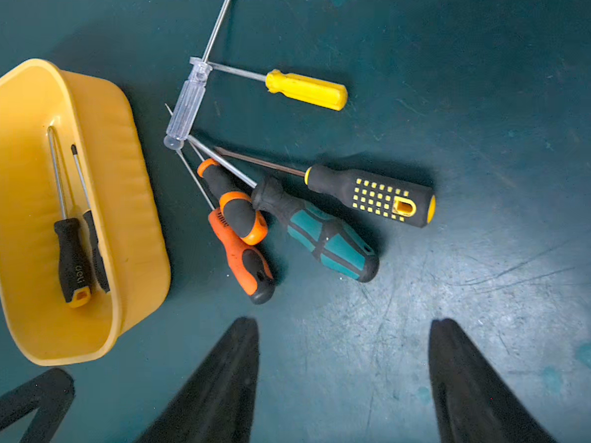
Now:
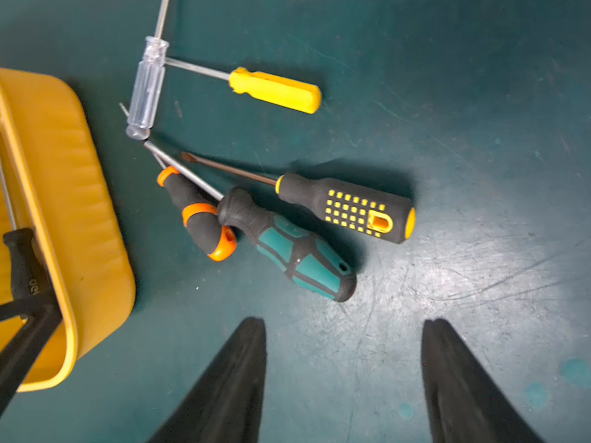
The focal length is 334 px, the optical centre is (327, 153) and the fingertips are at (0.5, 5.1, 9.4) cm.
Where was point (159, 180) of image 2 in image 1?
[199, 171]
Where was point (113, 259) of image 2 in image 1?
[153, 246]
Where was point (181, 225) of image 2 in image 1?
[218, 212]
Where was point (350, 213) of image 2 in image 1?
[376, 199]
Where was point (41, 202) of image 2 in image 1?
[96, 188]
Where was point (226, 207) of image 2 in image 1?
[261, 192]
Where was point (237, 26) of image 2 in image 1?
[273, 34]
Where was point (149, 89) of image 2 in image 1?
[192, 92]
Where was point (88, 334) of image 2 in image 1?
[130, 312]
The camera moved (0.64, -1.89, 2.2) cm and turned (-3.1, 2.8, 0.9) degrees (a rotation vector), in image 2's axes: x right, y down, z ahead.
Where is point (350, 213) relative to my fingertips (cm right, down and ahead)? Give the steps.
Same point in image 1: (376, 199)
Lens distortion: small
With the camera's turn undone = (376, 199) rotated by (3.1, -2.8, -0.9) degrees = (360, 180)
Parallax in y = 180 - 213 = -33 px
Pixels from centre = 180 - 153 = 27 px
Depth = (focal length * move down - pixels from centre * move ahead) / parallax = (334 * (-1.89) - 27 * 2.2) / (-33) = (-631.26 - 59.4) / (-33) = -690.66 / (-33) = 20.9 cm
Right of the camera ≈ 1.4 cm
Down from the camera ≈ 3.6 cm
From the fingertips = (right, down, depth) - fingertips = (1.4, 3.6, 20.9) - (0.5, 5.1, 9.4) = (0.9, -1.5, 11.5) cm
Is that point where the fingertips would close? no
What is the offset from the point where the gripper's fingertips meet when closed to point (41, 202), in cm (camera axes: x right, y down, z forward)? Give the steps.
Same point in image 1: (96, 188)
Lens distortion: small
With the camera's turn undone = (96, 188) rotated by (3.1, -2.8, -0.9) degrees = (73, 175)
Parallax in x = 73 - 41 = 32 px
Pixels from centre = 73 - 327 = -254 px
Depth = (focal length * move right - pixels from centre * move ahead) / parallax = (334 * 0.64 - (-254) * 2.2) / 32 = (213.76 - (-558.8)) / 32 = 772.56 / 32 = 24.1 cm
Right of the camera ≈ -20.8 cm
Down from the camera ≈ 3.4 cm
From the fingertips = (right, down, depth) - fingertips = (-20.8, 3.4, 24.1) - (0.5, 5.1, 9.4) = (-21.3, -1.7, 14.7) cm
Is that point where the fingertips would close? no
